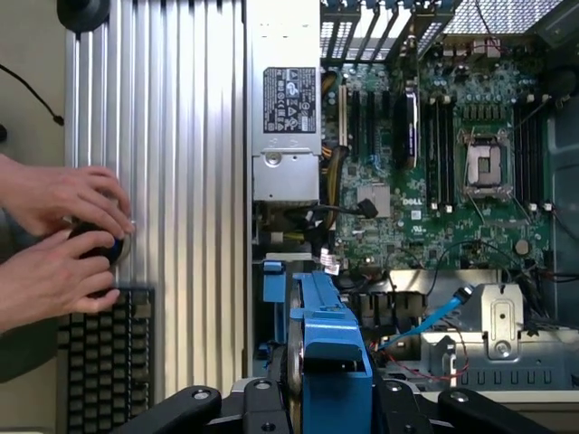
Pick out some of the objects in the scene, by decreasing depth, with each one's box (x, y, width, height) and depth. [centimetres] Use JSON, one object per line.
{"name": "green motherboard", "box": [322, 61, 229, 208], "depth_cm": 49.1}
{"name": "black round object", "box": [69, 222, 55, 44], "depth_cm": 47.6}
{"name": "black keyboard", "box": [60, 288, 95, 146], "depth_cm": 46.7}

